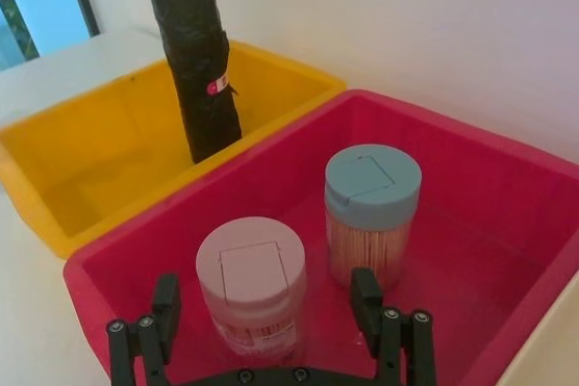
1. Am I right that the pink-lidded jar near (252, 283) is wider than 8 centimetres?
(A) No
(B) Yes
(A) No
2. Using depth, how far is the pink-lidded jar near (252, 283) from the blue-lidded jar near (372, 212)?
(A) 5 centimetres
(B) 11 centimetres
(C) 7 centimetres
(D) 3 centimetres
(C) 7 centimetres
3. Actual length of the pink-lidded jar near (252, 283), please.
(A) 1 centimetre
(B) 4 centimetres
(C) 2 centimetres
(D) 7 centimetres
(D) 7 centimetres
